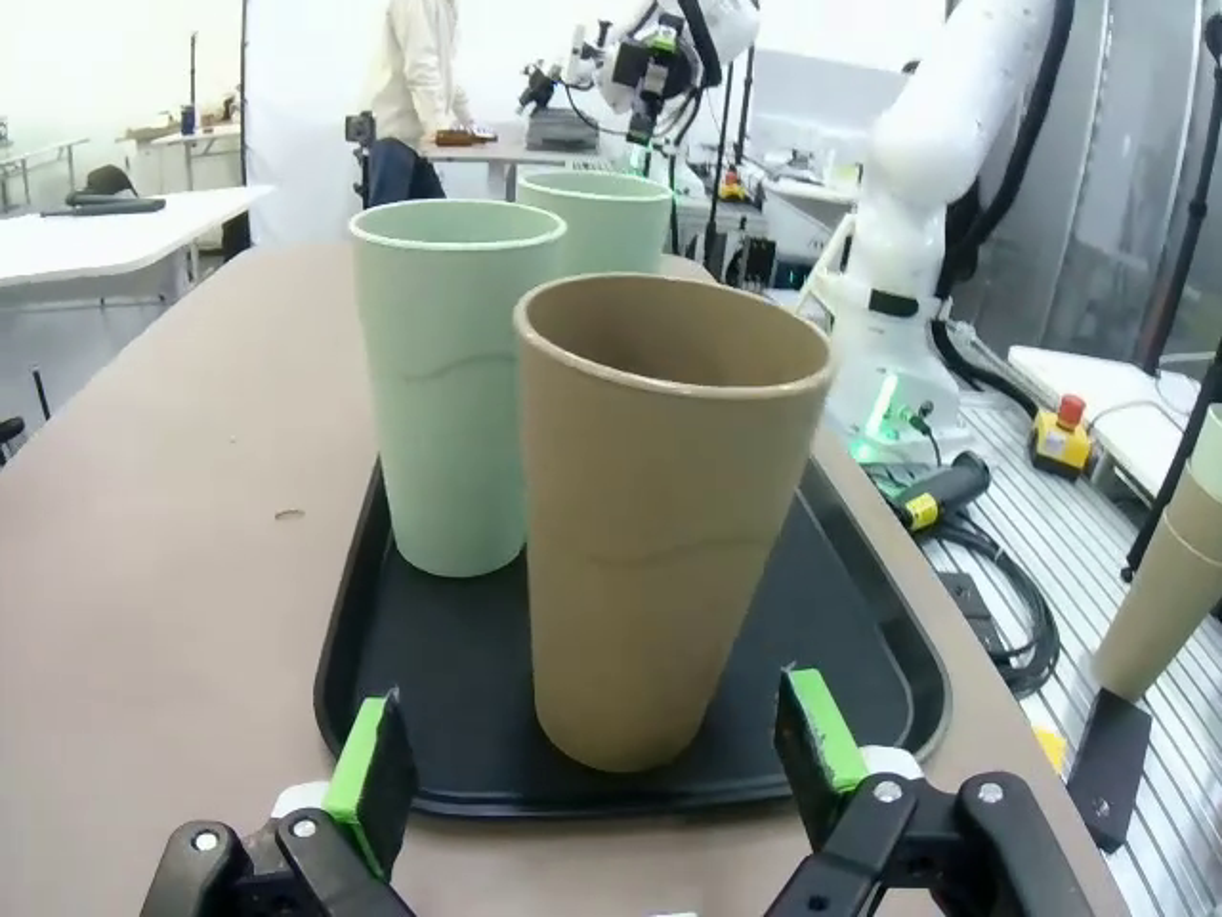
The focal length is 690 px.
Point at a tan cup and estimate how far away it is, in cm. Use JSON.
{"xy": [669, 518], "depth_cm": 16.7}
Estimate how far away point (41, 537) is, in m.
0.302
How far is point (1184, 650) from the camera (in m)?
0.501
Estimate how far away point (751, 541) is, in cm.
17.8
